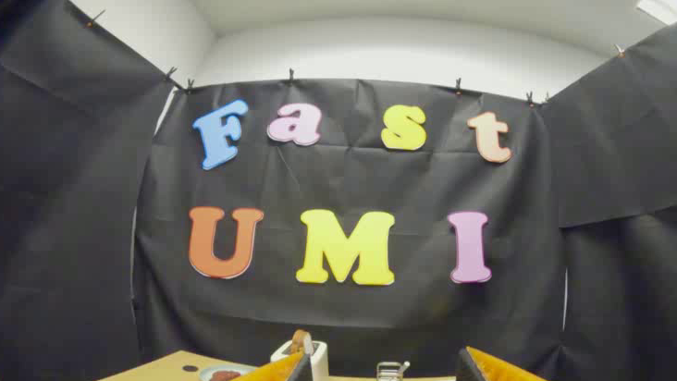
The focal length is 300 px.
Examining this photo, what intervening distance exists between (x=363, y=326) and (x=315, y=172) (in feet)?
2.246

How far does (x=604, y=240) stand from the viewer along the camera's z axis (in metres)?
0.741

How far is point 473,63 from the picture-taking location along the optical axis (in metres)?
1.885

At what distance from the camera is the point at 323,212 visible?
111.1 centimetres

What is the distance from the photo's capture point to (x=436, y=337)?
2.824ft

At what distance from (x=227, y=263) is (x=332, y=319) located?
0.463m

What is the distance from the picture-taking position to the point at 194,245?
3.661 feet

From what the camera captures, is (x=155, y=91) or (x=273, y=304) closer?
(x=273, y=304)

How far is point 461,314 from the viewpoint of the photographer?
0.885 metres

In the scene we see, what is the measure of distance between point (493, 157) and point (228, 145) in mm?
1157

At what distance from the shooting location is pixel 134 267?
1085 millimetres

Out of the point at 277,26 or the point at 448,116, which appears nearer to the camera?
the point at 448,116

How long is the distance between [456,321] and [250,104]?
56.16 inches

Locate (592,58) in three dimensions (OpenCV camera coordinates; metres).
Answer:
(2.312, -1.672, 1.883)

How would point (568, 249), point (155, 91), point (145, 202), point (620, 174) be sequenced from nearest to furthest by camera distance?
1. point (620, 174)
2. point (568, 249)
3. point (145, 202)
4. point (155, 91)

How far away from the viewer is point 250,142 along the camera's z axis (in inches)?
51.58

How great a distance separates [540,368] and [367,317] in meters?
0.721

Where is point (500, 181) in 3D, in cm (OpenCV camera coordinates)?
(63.9, -6.1, 108.9)

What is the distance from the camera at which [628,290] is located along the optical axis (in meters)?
0.572

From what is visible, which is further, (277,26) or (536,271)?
(277,26)

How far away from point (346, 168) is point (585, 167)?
0.968m

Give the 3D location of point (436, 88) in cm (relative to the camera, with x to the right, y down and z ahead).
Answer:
(46.3, -60.5, 138.7)

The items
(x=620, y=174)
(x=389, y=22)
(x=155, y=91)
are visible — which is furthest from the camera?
(x=389, y=22)
